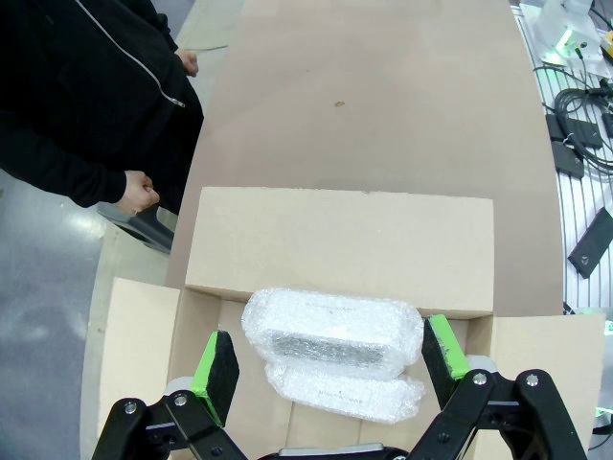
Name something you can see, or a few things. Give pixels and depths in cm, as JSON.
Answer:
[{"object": "open cardboard box", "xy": [335, 244], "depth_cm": 36.1}]

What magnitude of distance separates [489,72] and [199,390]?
633 mm

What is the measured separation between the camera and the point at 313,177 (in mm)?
510

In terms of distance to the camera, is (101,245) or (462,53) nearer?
(462,53)

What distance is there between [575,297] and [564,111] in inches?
16.04

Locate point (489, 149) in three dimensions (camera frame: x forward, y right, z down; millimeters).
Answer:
(468, 282, -130)

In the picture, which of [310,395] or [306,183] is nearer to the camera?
[310,395]

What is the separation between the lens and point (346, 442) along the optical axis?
397 mm

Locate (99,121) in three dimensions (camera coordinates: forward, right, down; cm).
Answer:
(51.6, -36.5, -20.0)

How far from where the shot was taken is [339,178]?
502 millimetres

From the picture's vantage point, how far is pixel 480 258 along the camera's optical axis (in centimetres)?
32.8

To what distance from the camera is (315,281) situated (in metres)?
0.357

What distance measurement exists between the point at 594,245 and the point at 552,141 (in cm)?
23.6

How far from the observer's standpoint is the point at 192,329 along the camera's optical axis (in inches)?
16.12

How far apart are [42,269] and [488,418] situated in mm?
2385

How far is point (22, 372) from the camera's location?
62.30 inches

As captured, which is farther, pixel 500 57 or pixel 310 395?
pixel 500 57

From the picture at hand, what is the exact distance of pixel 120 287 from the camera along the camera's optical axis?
412 mm
